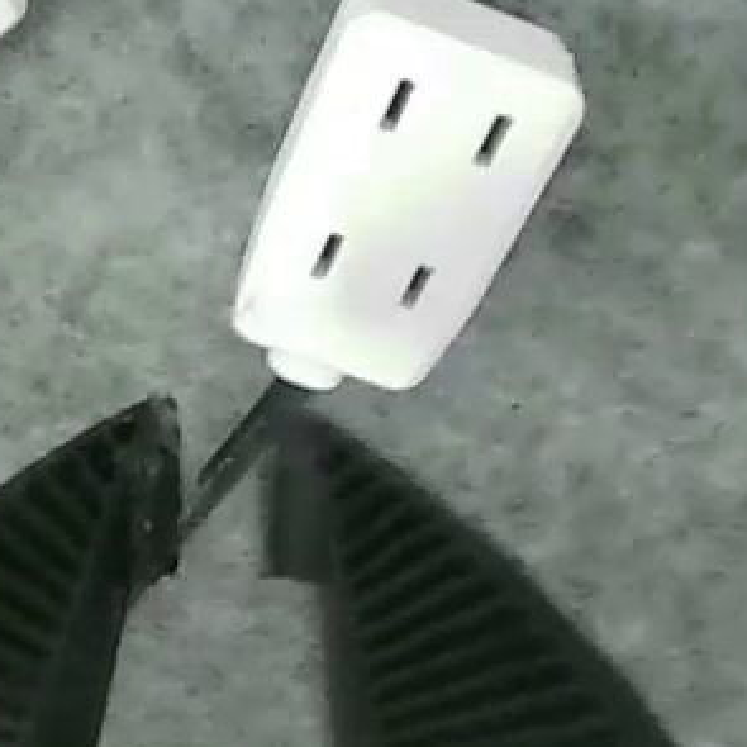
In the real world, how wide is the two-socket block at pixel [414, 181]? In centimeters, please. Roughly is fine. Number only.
3

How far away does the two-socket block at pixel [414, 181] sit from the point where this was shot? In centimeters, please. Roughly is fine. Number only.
14

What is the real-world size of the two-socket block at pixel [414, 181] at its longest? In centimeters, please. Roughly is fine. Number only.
6

